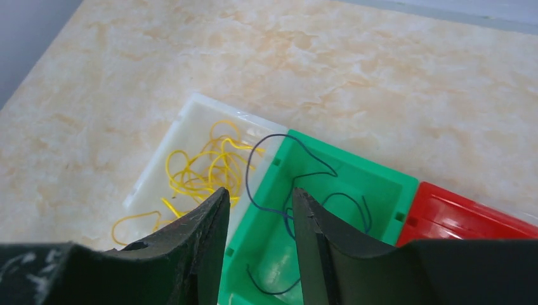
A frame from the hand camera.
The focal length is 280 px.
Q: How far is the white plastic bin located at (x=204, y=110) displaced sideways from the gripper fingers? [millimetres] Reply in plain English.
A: Compared with the fingertips, the white plastic bin located at (x=204, y=110) sits off to the side by 67mm to the left.
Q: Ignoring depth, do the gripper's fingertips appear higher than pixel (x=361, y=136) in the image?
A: No.
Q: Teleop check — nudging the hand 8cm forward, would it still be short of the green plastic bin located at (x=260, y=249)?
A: No.
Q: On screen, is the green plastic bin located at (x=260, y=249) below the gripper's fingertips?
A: Yes.
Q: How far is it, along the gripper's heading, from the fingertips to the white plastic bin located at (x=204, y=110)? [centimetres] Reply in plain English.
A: For the fingertips to be even with the white plastic bin located at (x=204, y=110), the arm must advance 15cm.
